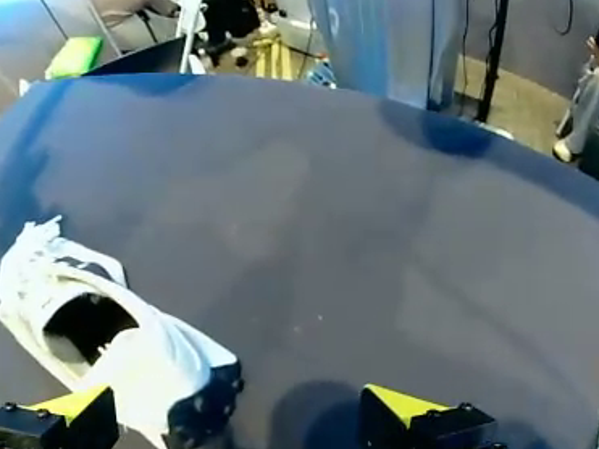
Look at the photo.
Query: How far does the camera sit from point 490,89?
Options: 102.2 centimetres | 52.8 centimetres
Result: 102.2 centimetres
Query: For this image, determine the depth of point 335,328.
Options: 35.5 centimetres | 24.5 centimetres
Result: 24.5 centimetres
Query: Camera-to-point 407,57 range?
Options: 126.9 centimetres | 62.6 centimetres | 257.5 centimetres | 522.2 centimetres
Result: 62.6 centimetres
